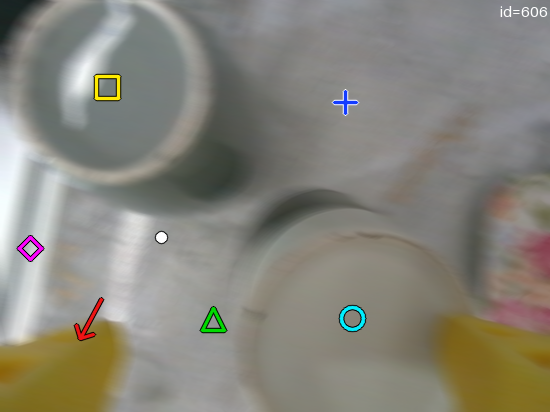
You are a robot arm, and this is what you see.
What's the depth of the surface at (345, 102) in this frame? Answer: about 19 cm
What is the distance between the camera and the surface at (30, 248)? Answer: about 19 cm
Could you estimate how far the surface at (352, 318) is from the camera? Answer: about 9 cm
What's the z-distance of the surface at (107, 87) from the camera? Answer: about 9 cm
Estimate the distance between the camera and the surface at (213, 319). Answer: about 19 cm
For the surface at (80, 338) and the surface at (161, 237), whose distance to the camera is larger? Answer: the surface at (161, 237)
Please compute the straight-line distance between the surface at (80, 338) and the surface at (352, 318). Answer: about 7 cm
